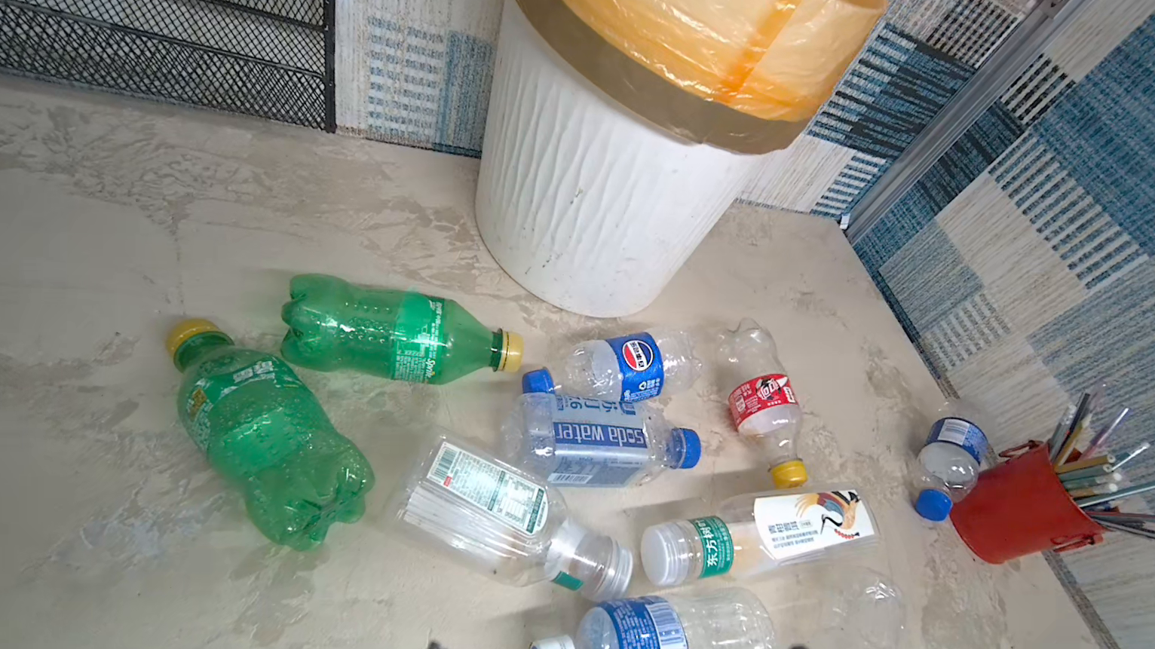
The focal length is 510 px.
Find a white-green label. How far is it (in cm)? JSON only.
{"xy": [492, 488], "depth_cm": 30.9}
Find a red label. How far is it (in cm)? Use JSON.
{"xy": [764, 390], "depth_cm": 47.2}
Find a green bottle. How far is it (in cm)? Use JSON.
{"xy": [251, 416], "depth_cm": 27.9}
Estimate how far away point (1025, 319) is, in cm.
67.8
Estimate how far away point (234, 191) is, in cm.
41.2
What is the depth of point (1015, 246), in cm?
68.6
